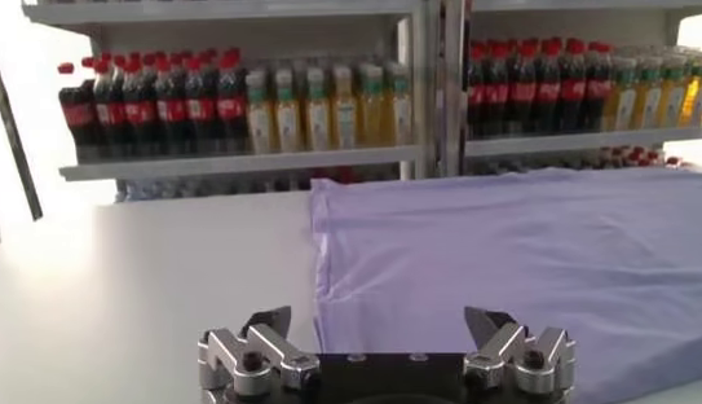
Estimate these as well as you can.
Prompt: Camera distance of pixel [312, 27] (inches)?
Response: 53.0 inches.

Prompt: Does pixel [38, 345] appear closer to the camera than pixel [489, 126] in this picture? (Y/N)
Response: Y.

Prompt: What's the distance to pixel [693, 87] from the camera position (inches)?
Response: 46.5 inches.

Prompt: pixel [376, 273] further than 11 inches from cam
(Y/N)
Response: Y.

Prompt: Compute the depth of pixel [406, 269] in camera coordinates. Answer in inches.
Response: 14.8 inches.

Prompt: Pixel [489, 126] and pixel [376, 273]: distance (inches)?
Response: 35.5 inches.

